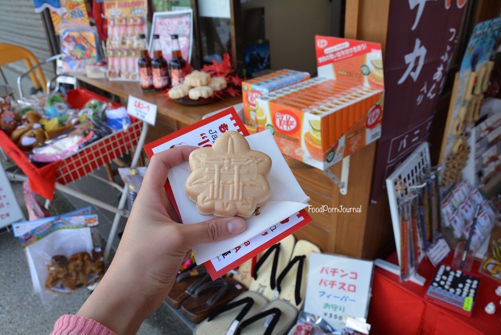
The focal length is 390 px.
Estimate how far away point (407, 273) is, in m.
0.697
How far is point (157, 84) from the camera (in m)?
0.893
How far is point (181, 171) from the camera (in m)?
0.442
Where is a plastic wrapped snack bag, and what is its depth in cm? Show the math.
Position in the image: (63, 255)
Edge pixels: (35, 292), (95, 214)
Span in pixels = √((95 − 35)² + (292 − 214)²) = 98 px
Real span ≈ 21.3 cm
Depth = focal length × real span ÷ span in pixels = 390 × 21.3 ÷ 98 = 84.8 cm
